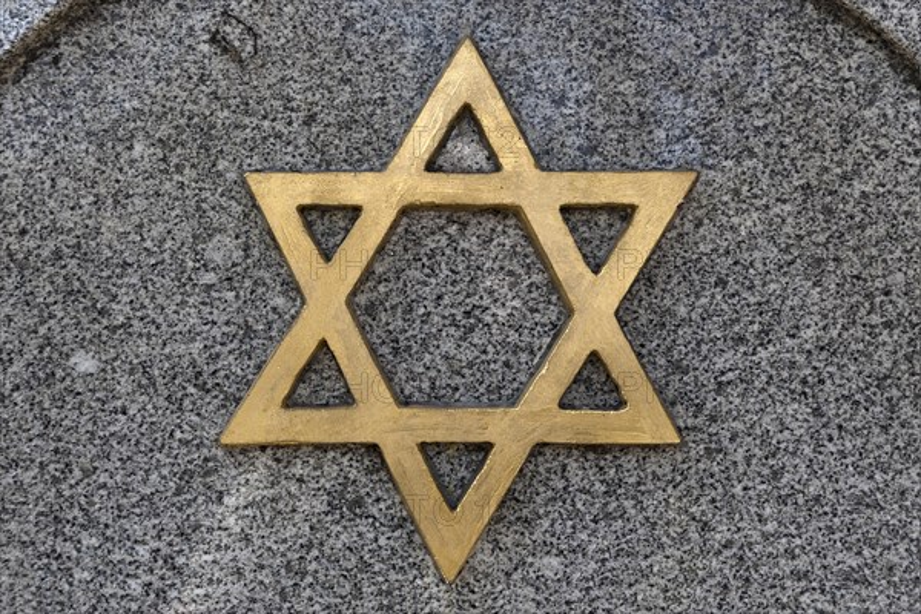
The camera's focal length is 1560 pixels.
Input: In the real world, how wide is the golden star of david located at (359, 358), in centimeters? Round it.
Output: That'd be about 18 cm.
